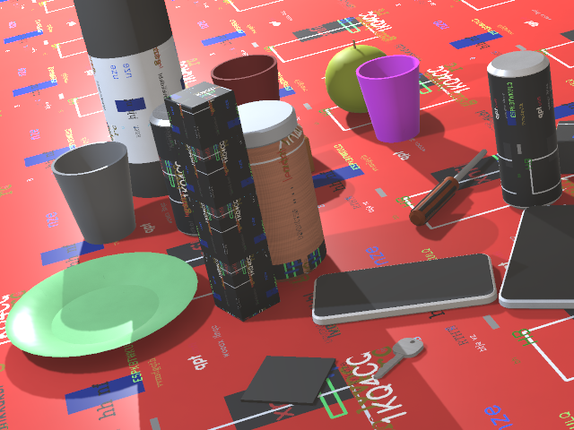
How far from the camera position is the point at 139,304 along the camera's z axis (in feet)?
3.51

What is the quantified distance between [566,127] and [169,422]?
48.7 centimetres

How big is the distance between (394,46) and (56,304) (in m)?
0.64

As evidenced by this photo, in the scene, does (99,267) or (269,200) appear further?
(99,267)

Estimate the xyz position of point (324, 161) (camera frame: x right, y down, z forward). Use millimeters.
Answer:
(39, -55, 1274)

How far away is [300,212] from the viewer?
1038mm

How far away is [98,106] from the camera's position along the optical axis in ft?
5.11

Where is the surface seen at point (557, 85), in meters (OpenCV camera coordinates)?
(0.294, -0.141, 1.337)

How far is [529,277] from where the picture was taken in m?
0.98

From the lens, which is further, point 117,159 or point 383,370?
point 117,159

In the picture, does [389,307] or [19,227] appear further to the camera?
[19,227]

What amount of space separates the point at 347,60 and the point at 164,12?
0.22 metres

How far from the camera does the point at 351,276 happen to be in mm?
1034

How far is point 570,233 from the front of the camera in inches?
40.50

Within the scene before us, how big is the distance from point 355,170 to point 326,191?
0.05 meters

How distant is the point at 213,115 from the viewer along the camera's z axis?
944 mm

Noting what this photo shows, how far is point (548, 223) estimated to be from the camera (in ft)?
3.45
